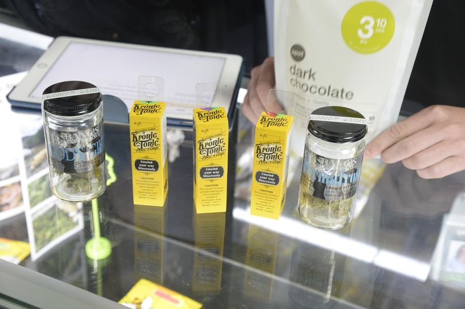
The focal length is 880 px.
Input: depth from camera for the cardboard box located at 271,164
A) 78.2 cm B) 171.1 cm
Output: A
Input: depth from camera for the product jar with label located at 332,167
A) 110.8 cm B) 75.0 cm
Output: B
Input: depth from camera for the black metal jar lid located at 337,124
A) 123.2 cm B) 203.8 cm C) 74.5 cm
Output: C
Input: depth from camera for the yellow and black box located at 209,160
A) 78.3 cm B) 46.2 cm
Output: A
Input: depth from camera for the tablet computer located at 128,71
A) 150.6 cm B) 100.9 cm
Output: B
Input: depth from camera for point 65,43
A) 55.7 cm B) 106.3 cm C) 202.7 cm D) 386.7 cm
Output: B
